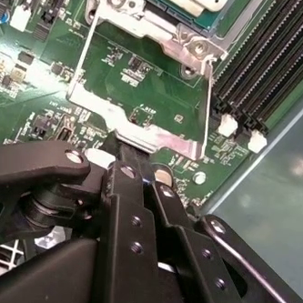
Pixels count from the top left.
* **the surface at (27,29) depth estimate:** 0.156 metres
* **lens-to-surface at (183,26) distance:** 0.178 metres
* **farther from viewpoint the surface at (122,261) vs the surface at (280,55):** The surface at (280,55)
